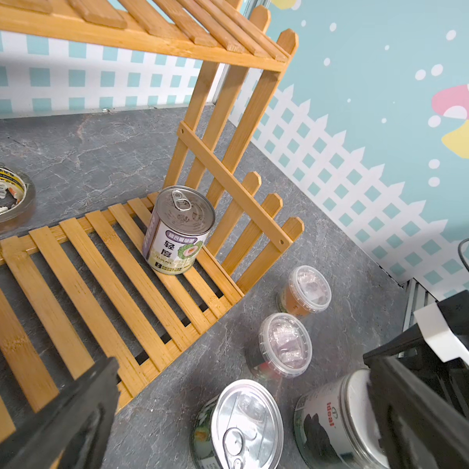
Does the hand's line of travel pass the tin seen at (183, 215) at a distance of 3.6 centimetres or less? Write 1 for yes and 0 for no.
0
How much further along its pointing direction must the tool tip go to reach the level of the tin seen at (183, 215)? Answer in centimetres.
approximately 22.3 centimetres
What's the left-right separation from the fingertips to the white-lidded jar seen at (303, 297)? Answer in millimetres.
right by 90 millimetres
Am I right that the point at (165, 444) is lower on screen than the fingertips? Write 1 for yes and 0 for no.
1
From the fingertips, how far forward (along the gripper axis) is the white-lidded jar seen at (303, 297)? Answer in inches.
approximately 9.0 inches
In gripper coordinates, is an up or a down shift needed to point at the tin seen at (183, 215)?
down
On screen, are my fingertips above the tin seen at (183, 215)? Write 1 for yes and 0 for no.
0
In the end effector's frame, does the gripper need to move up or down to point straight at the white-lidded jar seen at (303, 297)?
down
